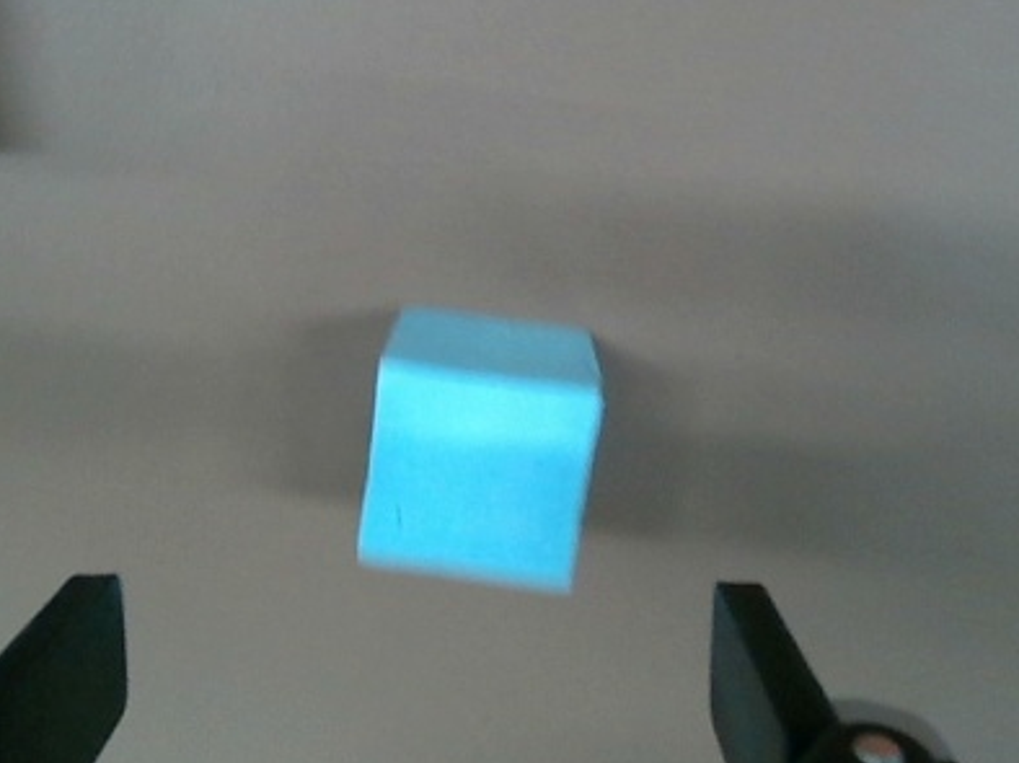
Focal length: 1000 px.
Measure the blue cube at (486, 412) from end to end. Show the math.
True size ≈ 8.0 cm
Edge pixels: (464, 575), (500, 319)
Size in the image = sqrt((500 - 464)^2 + (575 - 319)^2) = 259 px
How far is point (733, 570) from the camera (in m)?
0.347
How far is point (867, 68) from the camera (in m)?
0.313
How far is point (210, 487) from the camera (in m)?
0.347
